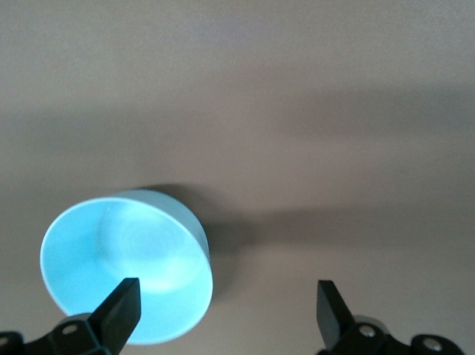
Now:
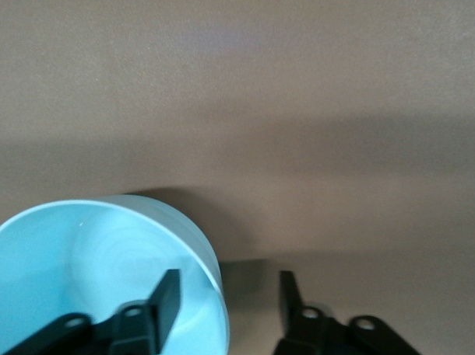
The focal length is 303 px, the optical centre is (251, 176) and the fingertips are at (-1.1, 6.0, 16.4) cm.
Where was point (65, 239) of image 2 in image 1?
[96, 220]
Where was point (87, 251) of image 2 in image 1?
[112, 229]
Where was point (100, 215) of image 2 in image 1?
[119, 204]
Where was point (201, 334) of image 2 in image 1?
[188, 292]
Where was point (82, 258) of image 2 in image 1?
[109, 233]
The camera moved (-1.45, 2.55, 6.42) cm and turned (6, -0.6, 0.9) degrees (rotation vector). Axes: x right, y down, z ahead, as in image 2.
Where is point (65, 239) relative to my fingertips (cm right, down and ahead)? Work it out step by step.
In image 1: (96, 220)
Lens distortion: small
Without the rotation = (96, 220) rotated by (-6, 0.6, -0.9) degrees = (98, 255)
Shift in x = 98 - 65 = 33 px
Pixels from centre = 98 - 251 = -153 px
Depth = (focal length · move right - pixels from centre · move ahead) / shift = (303 · (-1.45) - (-153) · 6.42) / 33 = (-439.35 - (-982.26)) / 33 = 542.91 / 33 = 16.5 cm
Right of the camera ≈ -10.3 cm
Down from the camera ≈ 3.5 cm
Offset = (right, down, depth) - fingertips = (-10.3, 3.5, 16.5) - (-1.1, 6.0, 16.4) = (-9.2, -2.5, 0.1) cm
Between the fingers? no
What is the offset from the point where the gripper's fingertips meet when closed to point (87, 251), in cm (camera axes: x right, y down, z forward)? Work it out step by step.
In image 1: (112, 229)
Lens distortion: small
Without the rotation = (112, 229) rotated by (-6, 0.6, -0.9) degrees = (114, 264)
Shift in x = 114 - 87 = 27 px
Pixels from centre = 114 - 251 = -137 px
Depth = (focal length · move right - pixels from centre · move ahead) / shift = (303 · (-1.45) - (-137) · 6.42) / 27 = (-439.35 - (-879.54)) / 27 = 440.19 / 27 = 16.3 cm
Right of the camera = (x - centre x) · depth / focal length = (87 - 251) · 16.3 / 303 = -8.8 cm
Down from the camera = (y - centre y) · depth / focal length = (251 - 176) · 16.3 / 303 = 4.0 cm
Offset = (right, down, depth) - fingertips = (-8.8, 4.0, 16.3) - (-1.1, 6.0, 16.4) = (-7.7, -2.0, -0.1) cm
Between the fingers? no
